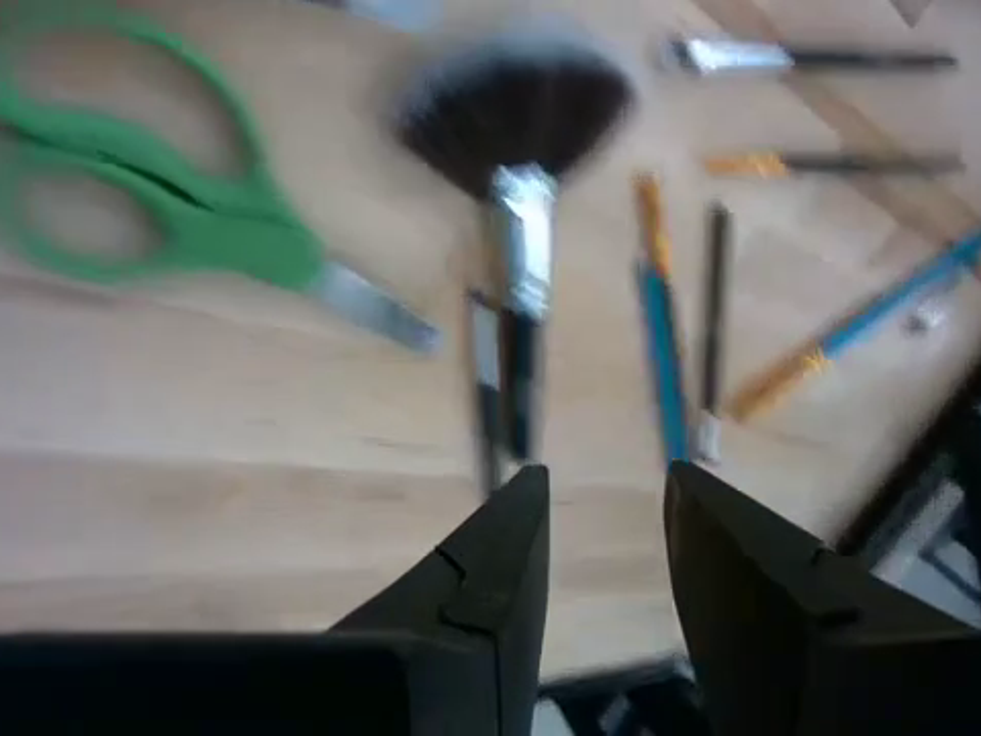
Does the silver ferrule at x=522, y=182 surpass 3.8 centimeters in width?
no
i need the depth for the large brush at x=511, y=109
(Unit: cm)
17.6
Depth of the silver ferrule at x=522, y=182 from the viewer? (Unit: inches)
7.4
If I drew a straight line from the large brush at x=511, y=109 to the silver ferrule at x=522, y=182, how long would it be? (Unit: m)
0.020
